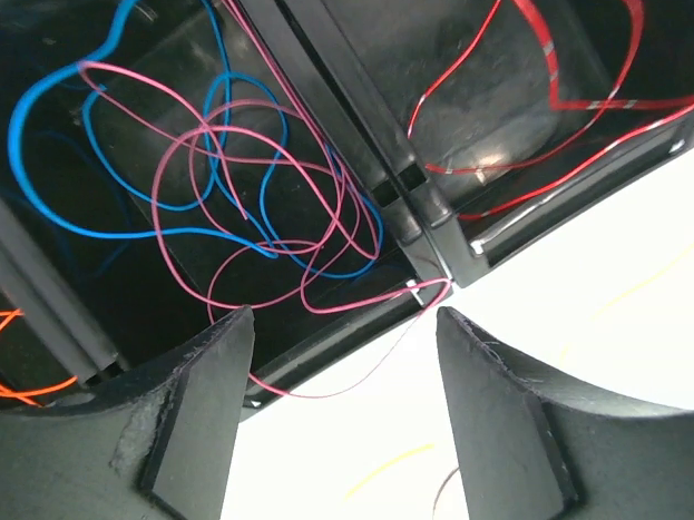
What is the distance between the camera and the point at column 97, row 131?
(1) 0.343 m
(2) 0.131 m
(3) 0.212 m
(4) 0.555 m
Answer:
3
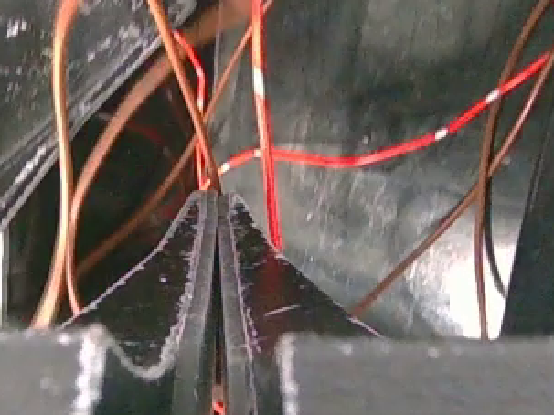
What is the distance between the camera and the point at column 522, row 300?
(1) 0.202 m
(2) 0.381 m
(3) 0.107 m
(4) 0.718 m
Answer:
3
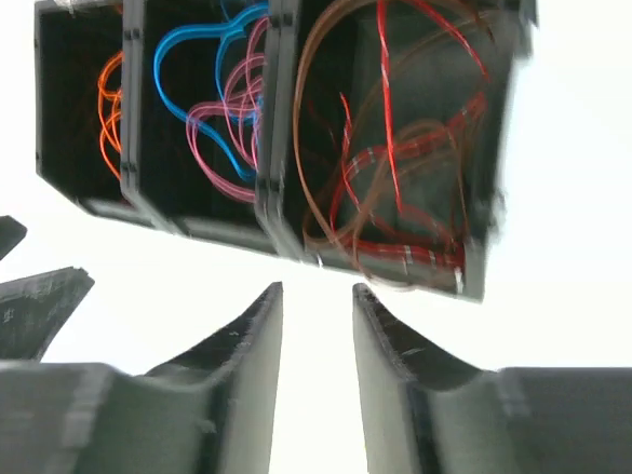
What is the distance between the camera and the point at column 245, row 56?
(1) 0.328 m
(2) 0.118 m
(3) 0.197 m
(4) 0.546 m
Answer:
1
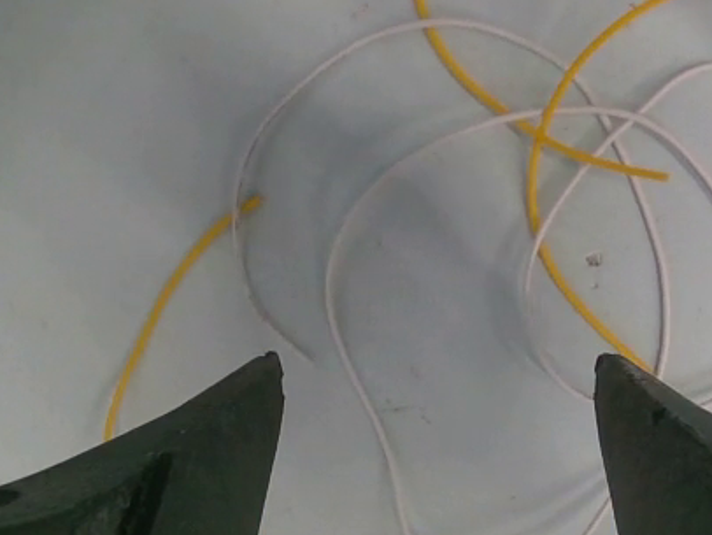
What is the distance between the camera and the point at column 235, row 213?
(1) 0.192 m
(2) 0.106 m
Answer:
1
